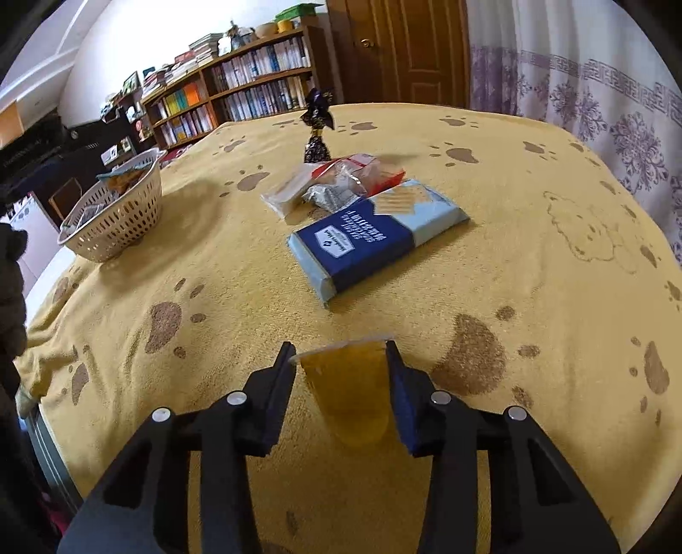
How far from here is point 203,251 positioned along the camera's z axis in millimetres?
210

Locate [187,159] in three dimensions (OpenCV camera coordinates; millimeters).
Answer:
(-283, -226, 390)

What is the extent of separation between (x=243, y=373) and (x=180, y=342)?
0.194ft

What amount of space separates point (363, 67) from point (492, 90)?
2.592 ft

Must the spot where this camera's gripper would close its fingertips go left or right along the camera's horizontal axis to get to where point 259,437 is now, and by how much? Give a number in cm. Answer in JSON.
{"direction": "left", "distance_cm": 2.4}

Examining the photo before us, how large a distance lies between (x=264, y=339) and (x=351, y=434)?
2.87 inches

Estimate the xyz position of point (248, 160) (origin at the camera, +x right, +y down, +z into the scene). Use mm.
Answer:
(-129, -170, 328)

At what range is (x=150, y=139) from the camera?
171.5 centimetres

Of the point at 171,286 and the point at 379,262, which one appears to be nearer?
the point at 379,262

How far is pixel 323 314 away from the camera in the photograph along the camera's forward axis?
0.491ft

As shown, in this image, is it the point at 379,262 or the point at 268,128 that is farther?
the point at 268,128

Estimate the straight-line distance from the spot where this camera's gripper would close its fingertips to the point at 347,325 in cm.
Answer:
1.8

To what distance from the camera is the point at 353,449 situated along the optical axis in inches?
3.91

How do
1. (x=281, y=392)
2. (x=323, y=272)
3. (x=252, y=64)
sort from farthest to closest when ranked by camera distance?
(x=252, y=64) → (x=323, y=272) → (x=281, y=392)

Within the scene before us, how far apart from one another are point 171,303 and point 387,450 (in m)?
0.182

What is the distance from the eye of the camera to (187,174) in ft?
1.132

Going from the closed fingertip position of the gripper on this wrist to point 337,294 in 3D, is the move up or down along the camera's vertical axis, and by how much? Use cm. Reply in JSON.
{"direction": "up", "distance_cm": 2.8}

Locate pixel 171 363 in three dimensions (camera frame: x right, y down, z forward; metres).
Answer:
(-0.110, 0.054, 0.141)

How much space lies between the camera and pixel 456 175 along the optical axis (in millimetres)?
225

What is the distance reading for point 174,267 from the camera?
20.4 cm

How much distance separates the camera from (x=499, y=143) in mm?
273

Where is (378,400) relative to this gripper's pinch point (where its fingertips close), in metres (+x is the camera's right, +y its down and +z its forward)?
(0.016, 0.016, -0.025)

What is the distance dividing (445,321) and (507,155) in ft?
0.851

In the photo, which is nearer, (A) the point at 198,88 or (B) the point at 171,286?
(B) the point at 171,286

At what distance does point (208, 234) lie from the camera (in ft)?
0.742

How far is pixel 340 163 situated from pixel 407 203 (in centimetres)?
7.7

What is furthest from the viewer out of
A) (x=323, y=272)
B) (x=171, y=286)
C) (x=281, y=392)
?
(x=171, y=286)
